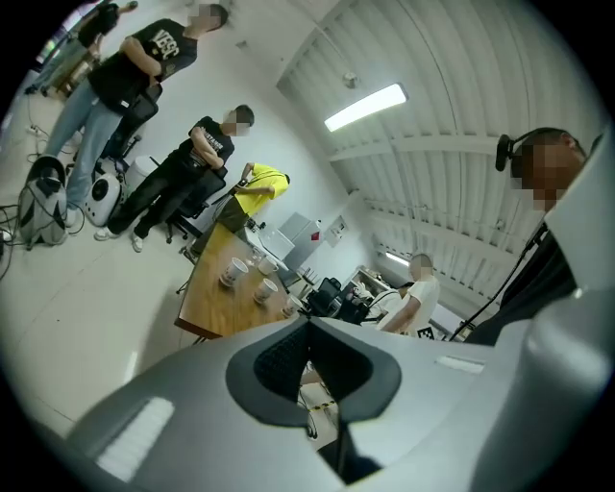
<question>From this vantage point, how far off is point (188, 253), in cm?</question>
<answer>142.2 cm</answer>
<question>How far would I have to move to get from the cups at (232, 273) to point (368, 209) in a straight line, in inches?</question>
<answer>132.4 in</answer>
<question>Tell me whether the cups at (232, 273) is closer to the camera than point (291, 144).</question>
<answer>yes</answer>
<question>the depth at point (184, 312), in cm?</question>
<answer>23.6 cm</answer>
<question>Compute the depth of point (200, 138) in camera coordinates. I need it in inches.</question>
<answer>29.8 in</answer>
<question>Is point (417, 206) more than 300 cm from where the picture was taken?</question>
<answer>no</answer>
